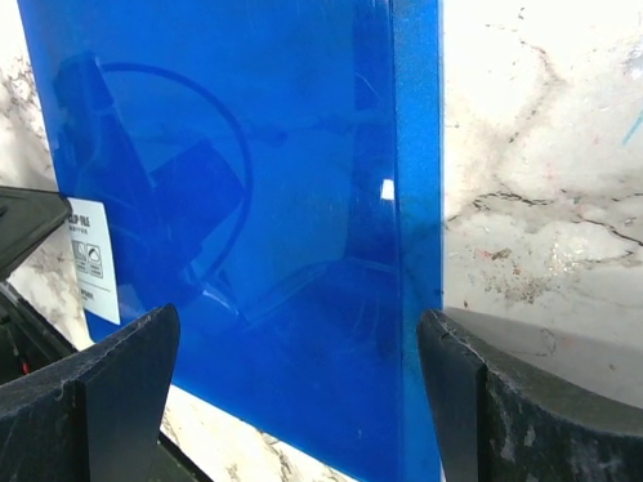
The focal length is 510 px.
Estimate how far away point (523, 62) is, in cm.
11.6
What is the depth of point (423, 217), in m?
0.14
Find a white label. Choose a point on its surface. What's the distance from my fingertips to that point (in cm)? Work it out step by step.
Where the fingertips would meet: pixel (297, 321), depth ≈ 14.9 cm
White label: pixel (88, 219), depth ≈ 29.5 cm
Forward = object depth - fingertip depth = 29.5 - 14.9 = 14.6 cm
Right of the fingertips ≈ -12.9 cm
Down from the fingertips ≈ -4.0 cm
Distance = √(forward² + right² + down²) = √(14.6² + (-12.9)² + (-4.0)²) = 19.9 cm
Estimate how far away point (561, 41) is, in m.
0.11
